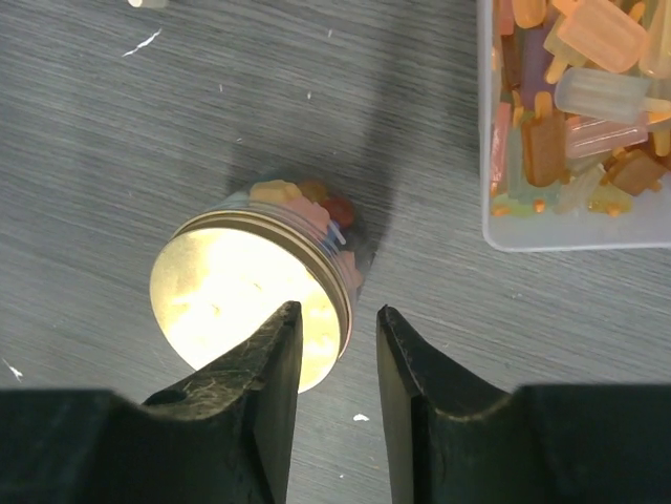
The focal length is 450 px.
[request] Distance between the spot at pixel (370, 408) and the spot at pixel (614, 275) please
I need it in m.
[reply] About 0.159 m.
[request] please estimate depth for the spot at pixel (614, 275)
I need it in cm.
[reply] Its depth is about 20.7 cm.
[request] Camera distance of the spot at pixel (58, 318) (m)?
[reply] It's roughly 0.318 m from the lens.
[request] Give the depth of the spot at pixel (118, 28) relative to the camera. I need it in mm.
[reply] About 213 mm.
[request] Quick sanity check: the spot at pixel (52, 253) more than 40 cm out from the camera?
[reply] nope
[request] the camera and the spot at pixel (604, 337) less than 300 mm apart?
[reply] yep
